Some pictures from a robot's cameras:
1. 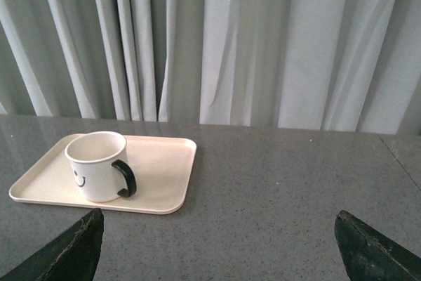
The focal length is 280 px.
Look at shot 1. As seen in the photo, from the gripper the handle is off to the left.
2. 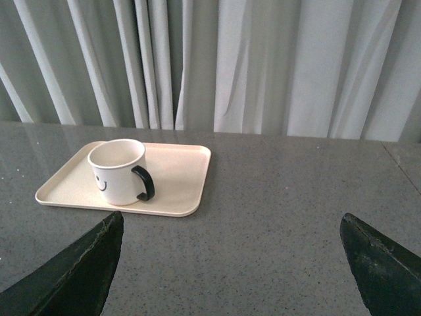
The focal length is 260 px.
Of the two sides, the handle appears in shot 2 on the left.
